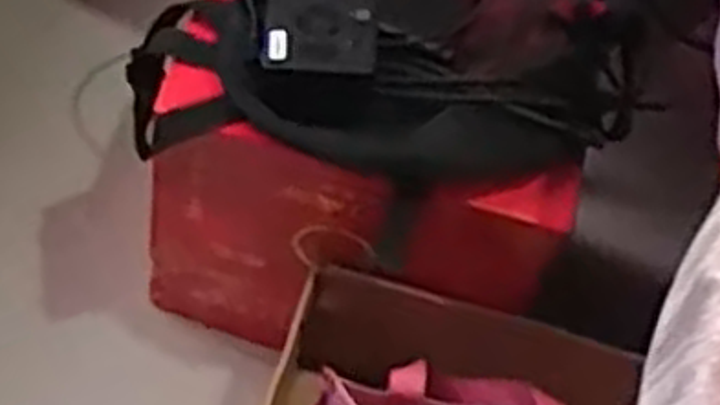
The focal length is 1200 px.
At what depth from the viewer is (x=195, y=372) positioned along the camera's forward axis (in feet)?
3.33

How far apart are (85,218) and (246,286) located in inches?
7.71

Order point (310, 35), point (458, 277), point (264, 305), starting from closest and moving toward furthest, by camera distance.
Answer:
point (310, 35) → point (458, 277) → point (264, 305)

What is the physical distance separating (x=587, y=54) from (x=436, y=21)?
0.347 feet

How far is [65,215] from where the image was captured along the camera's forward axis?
1.08 m

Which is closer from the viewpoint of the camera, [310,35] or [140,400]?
[310,35]

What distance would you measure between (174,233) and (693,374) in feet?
1.55

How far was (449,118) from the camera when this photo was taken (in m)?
0.80

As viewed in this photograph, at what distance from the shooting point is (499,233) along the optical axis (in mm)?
825

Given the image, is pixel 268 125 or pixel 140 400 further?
pixel 140 400

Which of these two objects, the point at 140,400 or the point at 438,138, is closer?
the point at 438,138

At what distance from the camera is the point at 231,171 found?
33.07 inches

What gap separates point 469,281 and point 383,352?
11.4 cm

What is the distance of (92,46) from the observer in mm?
1119

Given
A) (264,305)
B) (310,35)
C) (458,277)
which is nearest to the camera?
(310,35)

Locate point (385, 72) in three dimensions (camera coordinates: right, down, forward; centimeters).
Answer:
(1.6, -8.5, 79.0)

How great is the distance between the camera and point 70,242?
1.06 meters

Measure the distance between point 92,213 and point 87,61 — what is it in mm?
150

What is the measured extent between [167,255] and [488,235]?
10.42 inches

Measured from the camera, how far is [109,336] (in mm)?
1018

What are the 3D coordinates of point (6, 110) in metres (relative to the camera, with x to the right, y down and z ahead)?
(-0.336, -0.087, 1.118)

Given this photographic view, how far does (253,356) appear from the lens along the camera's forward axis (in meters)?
1.01

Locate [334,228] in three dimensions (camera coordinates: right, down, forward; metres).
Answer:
(-0.019, 0.018, 0.874)
